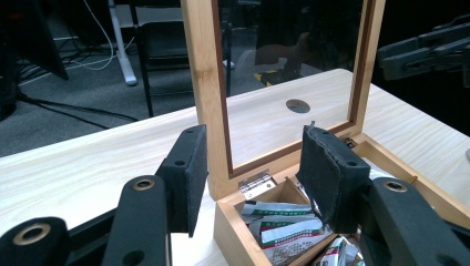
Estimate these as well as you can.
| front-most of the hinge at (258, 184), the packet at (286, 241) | The packet |
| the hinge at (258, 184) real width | 19 mm |
